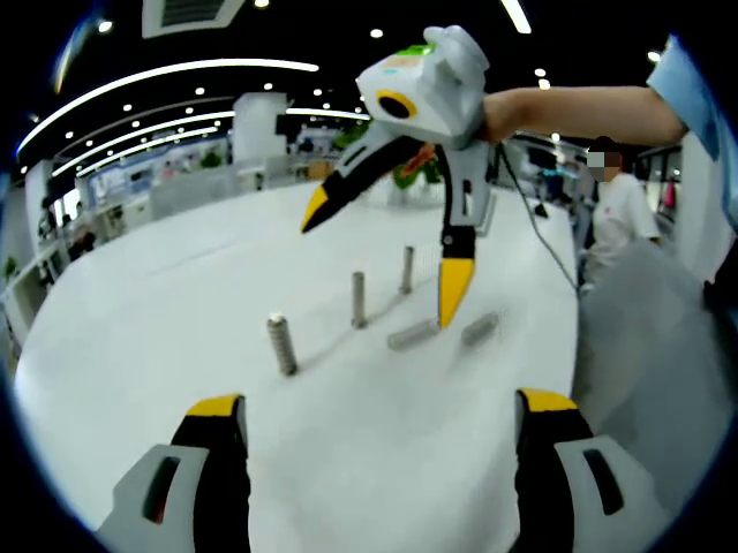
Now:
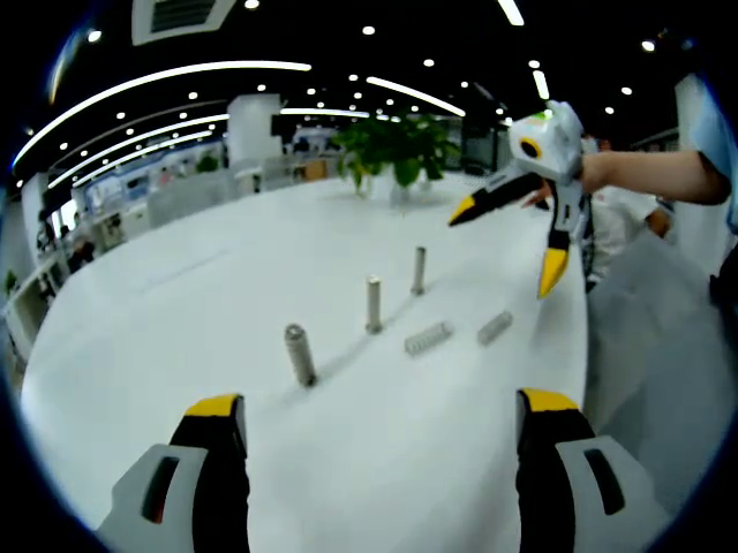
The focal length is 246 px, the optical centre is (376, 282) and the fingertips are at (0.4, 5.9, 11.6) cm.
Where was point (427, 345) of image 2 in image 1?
[411, 341]
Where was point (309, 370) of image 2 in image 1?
[291, 360]
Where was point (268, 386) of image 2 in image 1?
[254, 378]
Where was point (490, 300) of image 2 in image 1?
[478, 300]
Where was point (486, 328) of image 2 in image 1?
[470, 328]
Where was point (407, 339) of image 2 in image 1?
[391, 335]
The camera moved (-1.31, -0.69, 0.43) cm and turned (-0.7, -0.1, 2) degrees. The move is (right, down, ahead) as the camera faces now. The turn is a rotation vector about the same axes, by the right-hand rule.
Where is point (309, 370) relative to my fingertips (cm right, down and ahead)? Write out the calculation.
Same point in image 1: (291, 360)
Lens distortion: too large to triangulate
Estimated depth ≈ 17.5 cm
Right of the camera ≈ -5.1 cm
Down from the camera ≈ 6.8 cm
Offset = (right, down, depth) - fingertips = (-5.1, 6.8, 17.5) - (0.4, 5.9, 11.6) = (-5.5, 0.9, 5.9) cm
Would closing now pinch that exact spot? no
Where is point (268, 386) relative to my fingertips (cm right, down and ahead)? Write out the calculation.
Same point in image 1: (254, 378)
Lens distortion: too large to triangulate
Estimated depth ≈ 17.6 cm
Right of the camera ≈ -9.0 cm
Down from the camera ≈ 8.6 cm
Offset = (right, down, depth) - fingertips = (-9.0, 8.6, 17.6) - (0.4, 5.9, 11.6) = (-9.4, 2.7, 6.0) cm
Would closing now pinch that exact spot? no
